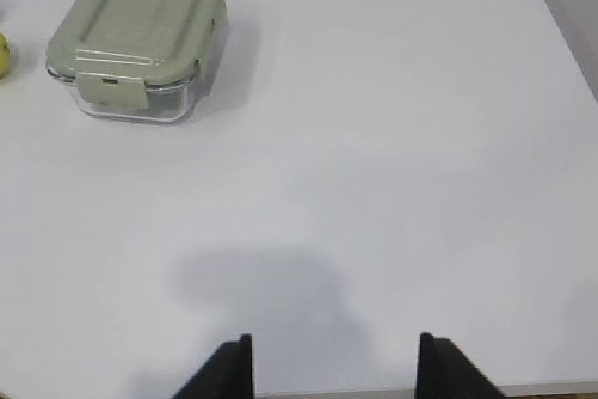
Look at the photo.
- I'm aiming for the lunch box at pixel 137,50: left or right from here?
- Left.
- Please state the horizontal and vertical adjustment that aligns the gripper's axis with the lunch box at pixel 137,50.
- 12.4 cm left, then 3.4 cm up.
